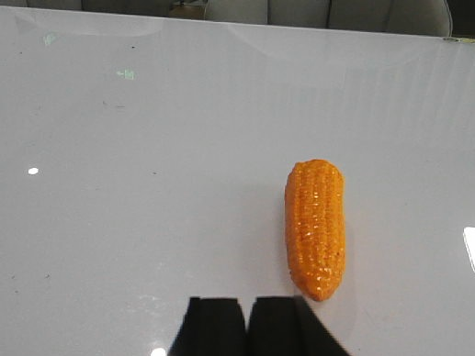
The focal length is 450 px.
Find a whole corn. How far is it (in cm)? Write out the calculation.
Pixel: (316, 228)
Edges: (285, 230), (344, 230)
Size in the image = 344 - 285 = 59 px
Real size ≈ 4.1 cm
Distance from the camera = focal length × real size / size in the image = 450 × 4.1 / 59 = 31.3 cm
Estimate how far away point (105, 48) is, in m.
0.717
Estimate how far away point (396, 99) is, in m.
0.585
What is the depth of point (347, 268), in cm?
33.5
